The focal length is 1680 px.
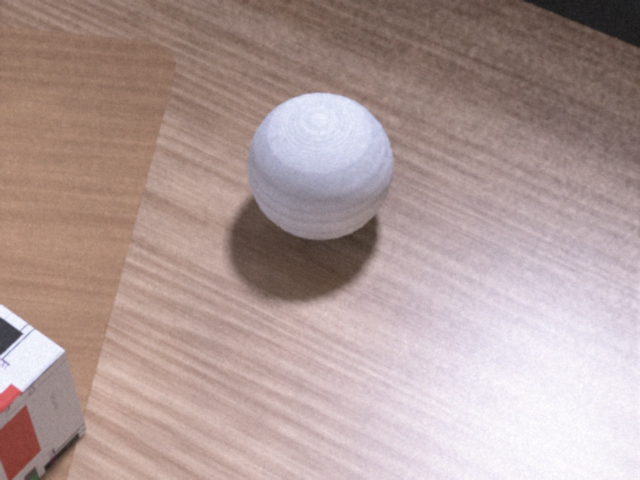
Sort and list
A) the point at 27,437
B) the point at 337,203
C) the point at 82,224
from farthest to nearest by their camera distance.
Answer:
1. the point at 82,224
2. the point at 337,203
3. the point at 27,437

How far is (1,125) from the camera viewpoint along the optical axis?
0.703 metres

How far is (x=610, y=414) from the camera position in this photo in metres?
0.616

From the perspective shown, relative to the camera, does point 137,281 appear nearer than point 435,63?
Yes

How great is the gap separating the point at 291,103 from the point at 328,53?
90mm

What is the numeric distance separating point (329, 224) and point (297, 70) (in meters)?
0.108

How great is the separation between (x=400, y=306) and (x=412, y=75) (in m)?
0.118

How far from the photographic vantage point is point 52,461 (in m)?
0.606

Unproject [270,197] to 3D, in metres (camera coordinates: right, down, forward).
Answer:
(-0.019, -0.016, 0.634)

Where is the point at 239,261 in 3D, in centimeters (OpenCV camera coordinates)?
(-3.2, 0.8, 66.0)

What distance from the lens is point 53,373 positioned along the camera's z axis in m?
0.573

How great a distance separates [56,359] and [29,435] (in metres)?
0.032

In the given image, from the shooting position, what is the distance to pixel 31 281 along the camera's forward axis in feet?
2.152

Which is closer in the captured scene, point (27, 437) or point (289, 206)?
point (27, 437)

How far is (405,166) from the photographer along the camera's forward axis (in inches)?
27.00

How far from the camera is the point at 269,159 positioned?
2.066 ft

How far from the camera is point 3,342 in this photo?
573 millimetres

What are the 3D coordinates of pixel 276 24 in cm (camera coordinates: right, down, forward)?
(-1.9, -9.4, 73.3)

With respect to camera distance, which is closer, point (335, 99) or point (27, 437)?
point (27, 437)

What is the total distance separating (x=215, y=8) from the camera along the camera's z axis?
740 mm

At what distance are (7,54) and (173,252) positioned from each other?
0.131 metres

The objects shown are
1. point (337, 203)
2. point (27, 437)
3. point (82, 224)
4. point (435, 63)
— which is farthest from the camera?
point (435, 63)

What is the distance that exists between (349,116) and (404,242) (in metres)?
0.061
